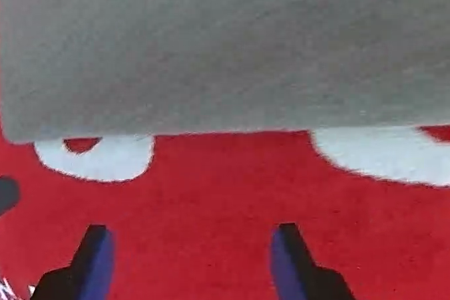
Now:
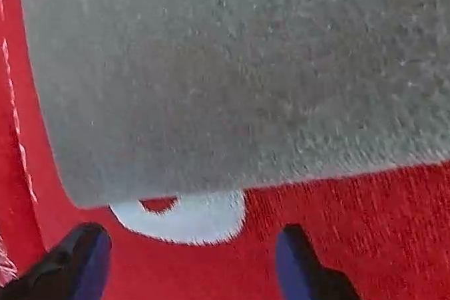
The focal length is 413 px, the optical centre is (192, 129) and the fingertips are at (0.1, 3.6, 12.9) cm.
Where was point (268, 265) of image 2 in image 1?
[166, 209]
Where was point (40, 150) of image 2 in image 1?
out of view
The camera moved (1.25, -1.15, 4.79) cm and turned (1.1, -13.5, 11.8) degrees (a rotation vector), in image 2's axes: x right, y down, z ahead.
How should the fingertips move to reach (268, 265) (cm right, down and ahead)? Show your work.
Same point in image 1: (166, 209)
Lens distortion: too large to triangulate
Depth by eye: about 16.7 cm
Right of the camera: about 3.2 cm
Down from the camera: about 5.8 cm
Offset = (right, down, depth) - fingertips = (3.2, 5.8, 16.7) - (0.1, 3.6, 12.9) = (3.1, 2.2, 3.8) cm
Between the fingers? no
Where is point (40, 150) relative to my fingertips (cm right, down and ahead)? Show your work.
Same point in image 1: out of view, so can't triangulate
Depth by eye: about 33.7 cm
Right of the camera: about -13.1 cm
Down from the camera: about 1.8 cm
Offset = (right, down, depth) - fingertips = (-13.1, 1.8, 33.7) - (0.1, 3.6, 12.9) = (-13.2, -1.8, 20.8) cm
Between the fingers? no
